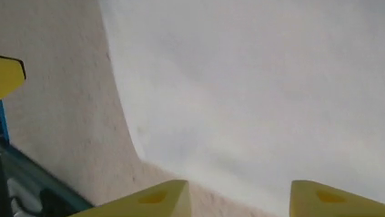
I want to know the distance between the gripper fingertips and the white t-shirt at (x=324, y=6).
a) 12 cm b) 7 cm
a) 12 cm
